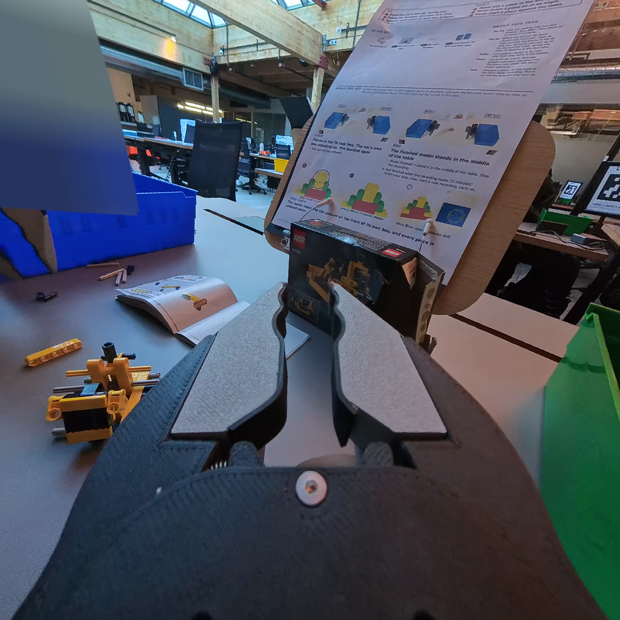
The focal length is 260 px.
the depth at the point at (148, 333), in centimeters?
28.7 centimeters

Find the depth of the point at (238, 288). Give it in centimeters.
40.5 centimeters

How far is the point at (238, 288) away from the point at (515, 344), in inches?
16.4 inches

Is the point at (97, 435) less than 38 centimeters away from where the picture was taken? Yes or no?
yes

